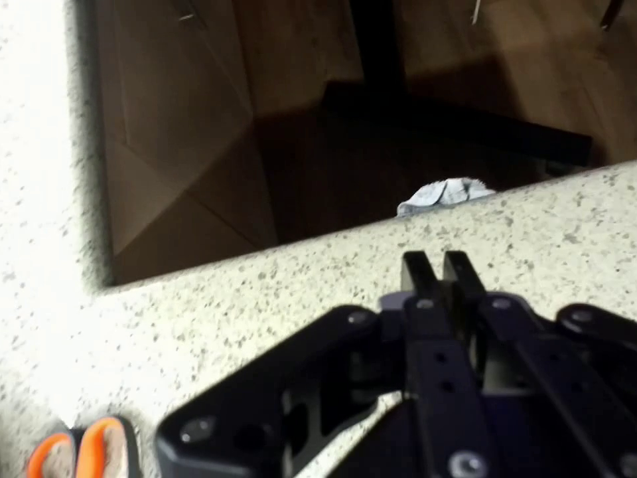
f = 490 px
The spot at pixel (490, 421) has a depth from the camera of 79mm.
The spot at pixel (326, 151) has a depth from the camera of 1294mm.
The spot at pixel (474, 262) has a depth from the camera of 327mm.
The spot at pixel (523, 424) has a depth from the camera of 86mm.
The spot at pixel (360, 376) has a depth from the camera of 122mm.
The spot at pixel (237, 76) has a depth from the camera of 1259mm.
